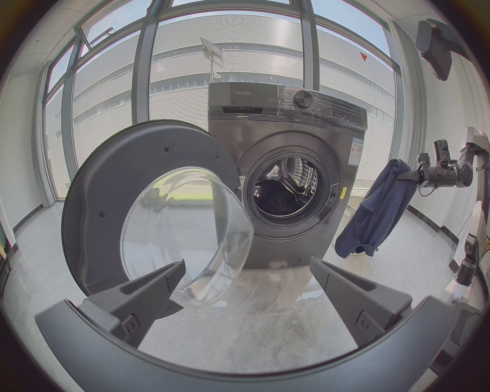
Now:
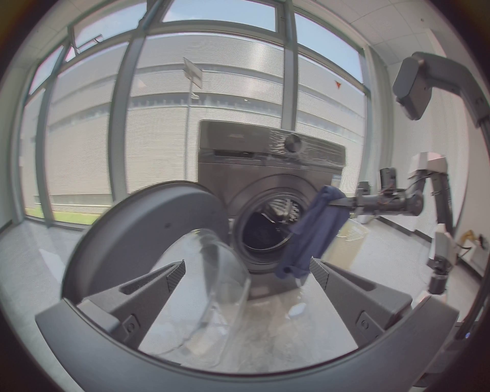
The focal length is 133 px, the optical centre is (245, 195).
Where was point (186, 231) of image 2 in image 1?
[184, 159]
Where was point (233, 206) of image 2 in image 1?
[245, 163]
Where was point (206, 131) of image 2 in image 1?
[214, 90]
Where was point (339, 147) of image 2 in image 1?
[358, 107]
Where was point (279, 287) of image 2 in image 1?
[294, 260]
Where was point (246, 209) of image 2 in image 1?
[257, 166]
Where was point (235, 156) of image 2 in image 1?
[244, 113]
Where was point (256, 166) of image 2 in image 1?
[265, 122]
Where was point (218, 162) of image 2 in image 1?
[228, 119]
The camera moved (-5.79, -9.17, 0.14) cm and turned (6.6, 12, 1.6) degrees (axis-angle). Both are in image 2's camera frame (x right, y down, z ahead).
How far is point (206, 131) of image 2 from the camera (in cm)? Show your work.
In image 1: (214, 90)
Lens distortion: too large to triangulate
Depth ≈ 33.8 cm
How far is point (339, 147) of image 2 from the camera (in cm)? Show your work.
In image 1: (358, 107)
Lens distortion: too large to triangulate
Depth ≈ 45.3 cm
